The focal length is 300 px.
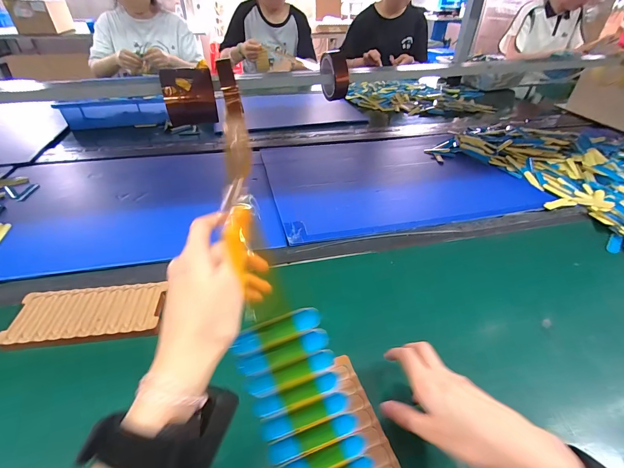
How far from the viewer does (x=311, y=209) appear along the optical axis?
577 millimetres

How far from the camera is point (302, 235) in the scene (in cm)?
51.0

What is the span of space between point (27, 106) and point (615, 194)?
82.87 inches

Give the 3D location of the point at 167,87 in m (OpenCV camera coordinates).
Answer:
(-0.256, -0.260, 0.539)

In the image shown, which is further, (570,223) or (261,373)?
(570,223)

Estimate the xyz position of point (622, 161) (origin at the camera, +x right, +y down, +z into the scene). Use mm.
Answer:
(716, -166, 701)

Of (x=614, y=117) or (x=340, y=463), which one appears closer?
(x=340, y=463)

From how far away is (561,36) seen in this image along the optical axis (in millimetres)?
1897

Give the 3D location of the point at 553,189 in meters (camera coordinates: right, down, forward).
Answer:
(0.523, -0.098, 0.660)

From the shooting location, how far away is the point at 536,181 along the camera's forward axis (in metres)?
0.681

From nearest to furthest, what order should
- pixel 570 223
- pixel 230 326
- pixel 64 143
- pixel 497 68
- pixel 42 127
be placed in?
1. pixel 230 326
2. pixel 570 223
3. pixel 64 143
4. pixel 497 68
5. pixel 42 127

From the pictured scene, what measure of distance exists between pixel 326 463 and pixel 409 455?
0.431ft

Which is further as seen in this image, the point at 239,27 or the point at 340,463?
the point at 239,27

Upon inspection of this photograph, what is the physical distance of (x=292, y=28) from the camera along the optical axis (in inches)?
64.45

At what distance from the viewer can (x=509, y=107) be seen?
143.1cm

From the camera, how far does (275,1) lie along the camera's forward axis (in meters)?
1.571

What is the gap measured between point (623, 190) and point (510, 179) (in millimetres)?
191

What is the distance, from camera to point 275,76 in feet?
4.993

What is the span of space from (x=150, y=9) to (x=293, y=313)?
1830mm

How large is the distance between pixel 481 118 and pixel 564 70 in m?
0.311

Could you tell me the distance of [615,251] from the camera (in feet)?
1.647

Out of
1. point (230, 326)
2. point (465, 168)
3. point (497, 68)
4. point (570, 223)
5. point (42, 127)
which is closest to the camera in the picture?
point (230, 326)

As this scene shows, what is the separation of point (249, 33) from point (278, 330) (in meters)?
1.812
